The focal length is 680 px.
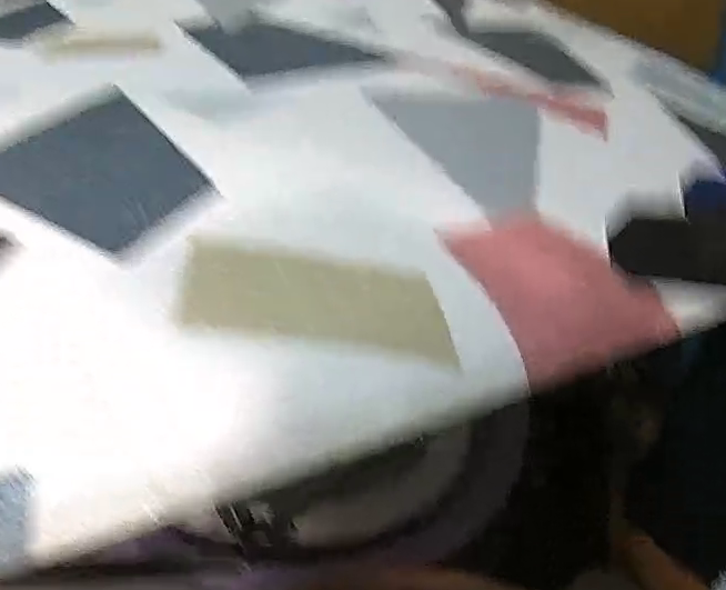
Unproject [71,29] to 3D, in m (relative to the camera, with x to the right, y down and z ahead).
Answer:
(-0.205, -0.209, 0.451)

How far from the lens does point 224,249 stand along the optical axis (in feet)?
0.772

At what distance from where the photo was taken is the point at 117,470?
0.529 ft

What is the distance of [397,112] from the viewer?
0.349 metres

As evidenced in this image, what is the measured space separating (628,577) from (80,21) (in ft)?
2.657

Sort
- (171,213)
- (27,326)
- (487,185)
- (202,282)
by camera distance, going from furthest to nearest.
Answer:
1. (487,185)
2. (171,213)
3. (202,282)
4. (27,326)

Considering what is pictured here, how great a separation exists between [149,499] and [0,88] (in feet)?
1.010

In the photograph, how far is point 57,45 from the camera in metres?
0.418

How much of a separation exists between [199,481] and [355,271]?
0.314 feet

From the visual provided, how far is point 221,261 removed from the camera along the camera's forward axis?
0.229 meters

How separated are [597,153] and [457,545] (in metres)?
0.314

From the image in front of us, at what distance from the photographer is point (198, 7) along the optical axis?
49.9 cm

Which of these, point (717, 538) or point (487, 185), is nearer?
point (487, 185)

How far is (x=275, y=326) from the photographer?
20.7cm

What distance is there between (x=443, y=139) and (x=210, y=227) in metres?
0.136

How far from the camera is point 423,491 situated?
1.702 ft

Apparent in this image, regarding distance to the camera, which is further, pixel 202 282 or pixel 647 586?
pixel 647 586

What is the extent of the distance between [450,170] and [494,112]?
0.088 meters

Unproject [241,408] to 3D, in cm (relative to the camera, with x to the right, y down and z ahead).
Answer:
(-3.3, 3.1, 18.2)

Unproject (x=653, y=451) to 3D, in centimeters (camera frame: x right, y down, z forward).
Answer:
(32.5, 15.6, 69.4)

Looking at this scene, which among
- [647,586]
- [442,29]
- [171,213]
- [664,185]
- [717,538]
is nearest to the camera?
[171,213]

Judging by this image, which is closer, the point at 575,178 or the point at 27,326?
the point at 27,326

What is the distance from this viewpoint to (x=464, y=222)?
268 millimetres
